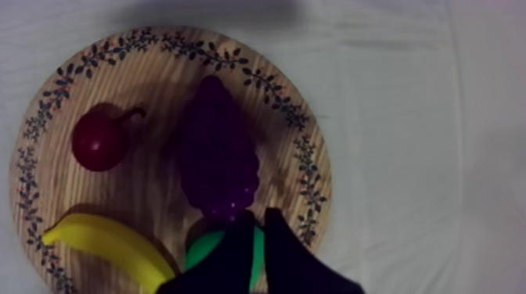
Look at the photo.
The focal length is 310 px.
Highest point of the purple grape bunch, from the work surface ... 5 cm.
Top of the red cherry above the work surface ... 4 cm.
